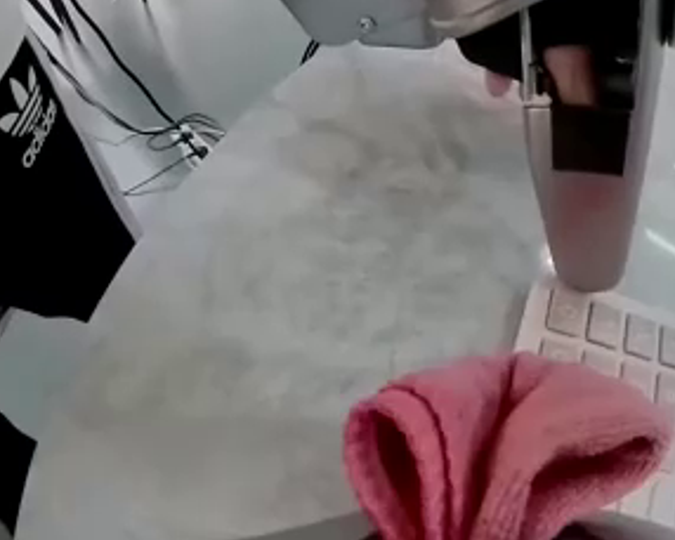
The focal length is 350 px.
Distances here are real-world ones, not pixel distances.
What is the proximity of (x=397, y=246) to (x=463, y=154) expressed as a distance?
0.195ft

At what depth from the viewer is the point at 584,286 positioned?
11.1cm

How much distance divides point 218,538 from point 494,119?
21.2 centimetres

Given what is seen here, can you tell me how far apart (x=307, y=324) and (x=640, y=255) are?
161 millimetres

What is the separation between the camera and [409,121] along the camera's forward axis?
167mm

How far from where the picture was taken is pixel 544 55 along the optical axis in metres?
0.071

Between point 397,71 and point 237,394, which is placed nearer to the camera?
point 237,394

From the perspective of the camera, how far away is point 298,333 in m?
0.128

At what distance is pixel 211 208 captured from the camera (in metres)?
0.149

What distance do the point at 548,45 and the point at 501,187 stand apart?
8.8 cm

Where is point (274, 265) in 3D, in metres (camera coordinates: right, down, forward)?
(-0.023, -0.002, 0.139)

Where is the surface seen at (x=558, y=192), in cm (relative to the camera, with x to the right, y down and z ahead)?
(5.9, -2.4, 8.6)

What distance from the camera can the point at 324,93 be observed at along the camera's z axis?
6.88 inches

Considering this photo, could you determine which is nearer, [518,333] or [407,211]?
[518,333]

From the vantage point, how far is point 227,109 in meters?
1.367

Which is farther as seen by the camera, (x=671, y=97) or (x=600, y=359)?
(x=671, y=97)

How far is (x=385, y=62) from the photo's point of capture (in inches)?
7.30

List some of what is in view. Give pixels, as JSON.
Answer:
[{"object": "folded red cloth", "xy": [499, 475]}]
